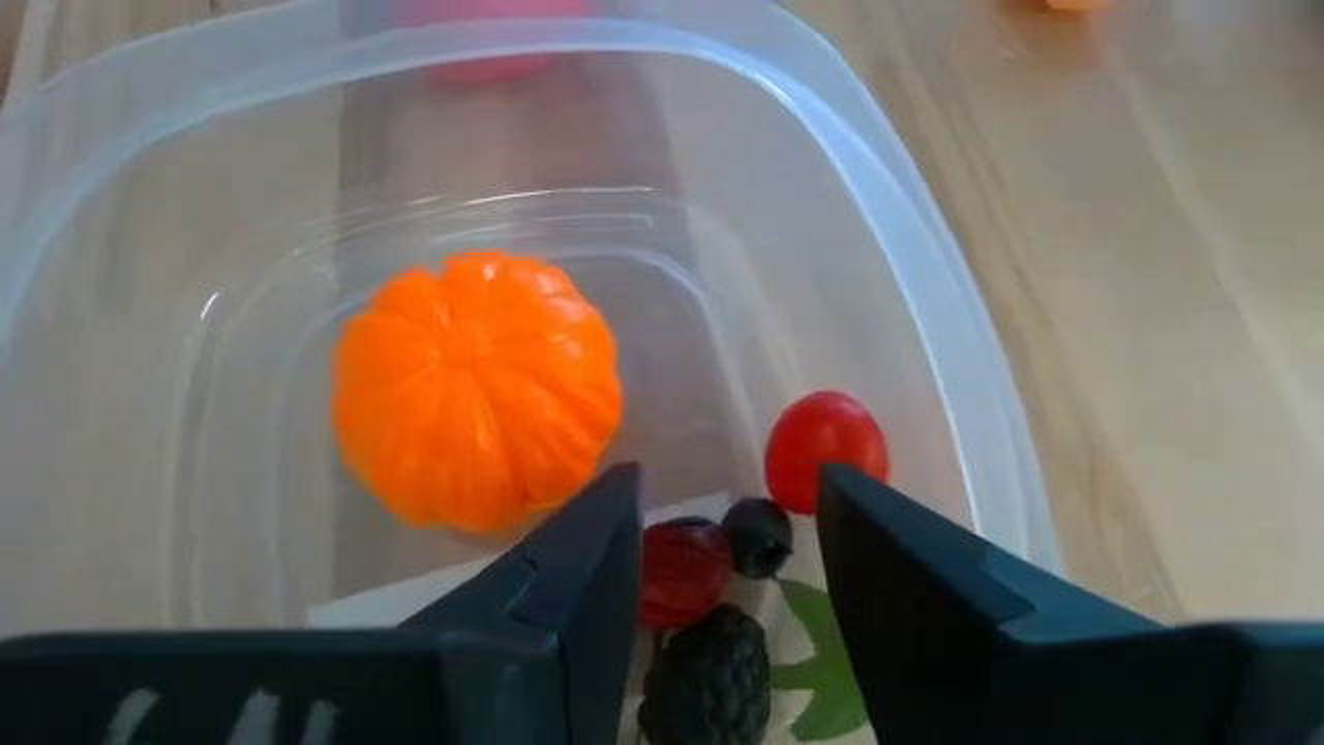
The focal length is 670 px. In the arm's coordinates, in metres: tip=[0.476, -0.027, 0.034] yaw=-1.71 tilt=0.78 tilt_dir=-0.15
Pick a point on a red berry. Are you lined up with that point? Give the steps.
Red berry: pixel (673, 570)
Where the gripper would land if it went straight down: (726, 523)
Offset right in the picture ≈ -0.010 m
Offset up in the picture ≈ -0.009 m
Picture right, in the arm's axes = (cos(yaw), sin(yaw)) = (cos(-1.71), sin(-1.71)) = (-0.139, -0.990)
Picture up, in the arm's axes = (-sin(yaw), cos(yaw)) = (0.990, -0.139)
Move = offset right * picture right + offset up * picture up = -0.010 * (-0.139, -0.990) + (-0.009) * (0.990, -0.139) = (-0.008, 0.011) m
New position = tip + move = (0.476, -0.027) + (-0.008, 0.011) = (0.468, -0.016) m
Length of the move = sqrt((-0.008)^2 + 0.011^2) = 0.014 m
Lined up (within 0.02 m)? 0.014 < 0.02, so yes
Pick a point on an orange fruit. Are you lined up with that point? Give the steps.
Orange fruit: pixel (476, 388)
Where the gripper would land if it went straight down: (726, 523)
Offset right in the picture ≈ -0.044 m
Offset up in the picture ≈ 0.017 m
Picture right, in the arm's axes = (cos(yaw), sin(yaw)) = (cos(-1.71), sin(-1.71)) = (-0.139, -0.990)
Picture up, in the arm's axes = (-sin(yaw), cos(yaw)) = (0.990, -0.139)
Move = offset right * picture right + offset up * picture up = -0.044 * (-0.139, -0.990) + 0.017 * (0.990, -0.139) = (0.023, 0.041) m
New position = tip + move = (0.476, -0.027) + (0.023, 0.041) = (0.499, 0.014) m
Length of the move = sqrt(0.023^2 + 0.041^2) = 0.047 m
Lined up (within 0.02 m)? 0.047 >= 0.02, so no
